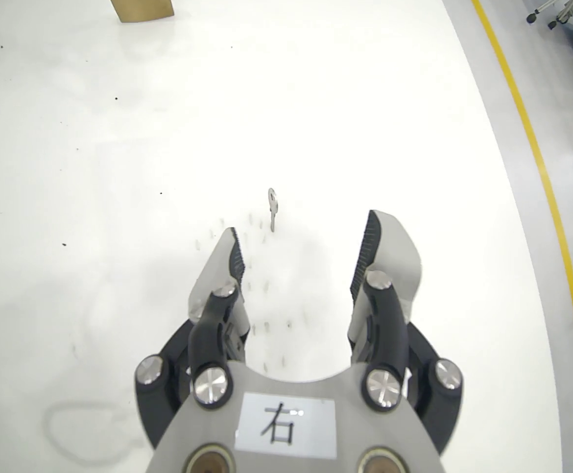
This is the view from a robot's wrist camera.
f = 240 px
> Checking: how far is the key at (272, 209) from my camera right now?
about 184 mm
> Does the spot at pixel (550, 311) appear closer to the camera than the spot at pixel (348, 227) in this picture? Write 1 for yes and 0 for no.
0
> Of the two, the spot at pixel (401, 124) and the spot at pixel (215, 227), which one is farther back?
the spot at pixel (401, 124)
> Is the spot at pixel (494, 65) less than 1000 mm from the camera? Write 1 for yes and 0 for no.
0
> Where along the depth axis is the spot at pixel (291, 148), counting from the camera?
about 198 mm
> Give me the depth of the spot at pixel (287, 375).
about 184 mm
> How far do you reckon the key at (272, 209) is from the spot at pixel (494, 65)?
about 2013 mm
